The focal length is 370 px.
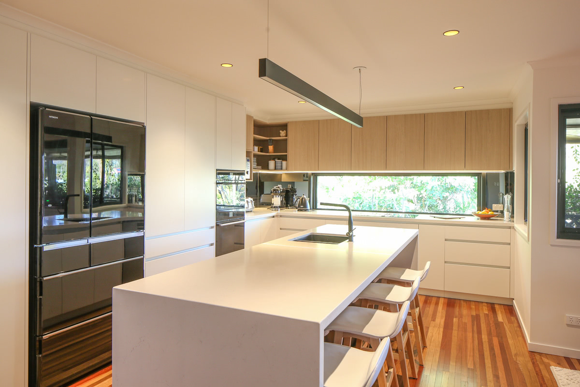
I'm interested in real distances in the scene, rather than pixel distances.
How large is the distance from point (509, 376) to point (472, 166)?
268 cm

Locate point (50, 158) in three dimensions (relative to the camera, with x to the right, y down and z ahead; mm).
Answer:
(-1543, -226, 2371)

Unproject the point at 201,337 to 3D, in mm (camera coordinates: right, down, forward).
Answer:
(-342, 556, 1419)

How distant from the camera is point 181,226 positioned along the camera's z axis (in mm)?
3600

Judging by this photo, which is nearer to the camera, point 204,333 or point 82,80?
point 204,333

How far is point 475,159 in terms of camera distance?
15.2 feet

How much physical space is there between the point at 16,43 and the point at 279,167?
3.93 meters

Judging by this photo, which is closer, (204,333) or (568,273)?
(204,333)

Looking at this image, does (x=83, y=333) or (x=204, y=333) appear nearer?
(x=204, y=333)

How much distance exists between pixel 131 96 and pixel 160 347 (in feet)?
7.37

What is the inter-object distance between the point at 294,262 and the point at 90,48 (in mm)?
2190

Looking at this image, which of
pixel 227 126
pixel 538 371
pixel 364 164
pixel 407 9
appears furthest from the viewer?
pixel 364 164

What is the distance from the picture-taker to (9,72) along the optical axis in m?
2.22

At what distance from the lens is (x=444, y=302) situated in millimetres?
4383

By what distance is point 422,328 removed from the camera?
3125mm

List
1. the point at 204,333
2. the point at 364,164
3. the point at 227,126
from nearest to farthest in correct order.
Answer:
the point at 204,333, the point at 227,126, the point at 364,164

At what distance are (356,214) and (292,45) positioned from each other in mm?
2984

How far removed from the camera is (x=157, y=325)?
4.95 ft

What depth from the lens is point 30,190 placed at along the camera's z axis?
2.33 m

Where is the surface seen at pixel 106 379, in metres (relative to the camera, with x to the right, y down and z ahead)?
(-1.31, 1.32, 2.61)

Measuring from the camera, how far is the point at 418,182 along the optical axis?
17.6ft

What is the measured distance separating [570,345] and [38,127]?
428cm

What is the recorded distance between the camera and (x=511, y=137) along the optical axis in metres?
4.46
